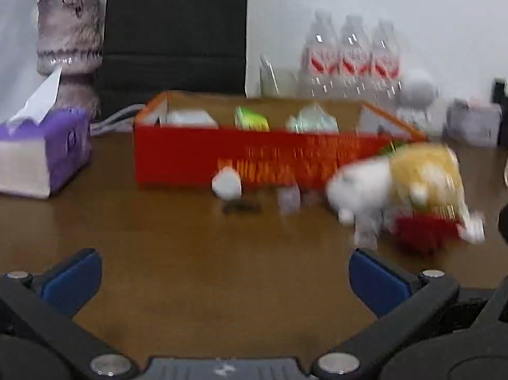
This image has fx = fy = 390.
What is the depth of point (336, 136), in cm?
39.2
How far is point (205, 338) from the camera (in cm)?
20.6
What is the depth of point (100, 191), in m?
0.40
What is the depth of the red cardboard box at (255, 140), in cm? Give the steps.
Real size ~ 26.9 cm
Opposite edges: (134, 137), (388, 145)
Size in pixels = sqrt((388 - 134)**2 + (145 - 137)**2) = 254 px
Distance from the camera = focal length * real size / size in pixels = 390 * 26.9 / 254 = 41.3 cm
